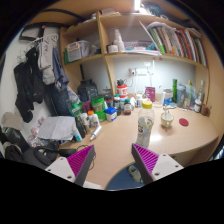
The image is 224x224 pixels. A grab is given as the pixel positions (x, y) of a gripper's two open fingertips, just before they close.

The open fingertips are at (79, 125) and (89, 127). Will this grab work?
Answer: No

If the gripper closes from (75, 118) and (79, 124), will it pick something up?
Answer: No

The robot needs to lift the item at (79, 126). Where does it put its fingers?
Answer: [[70, 131], [83, 124]]

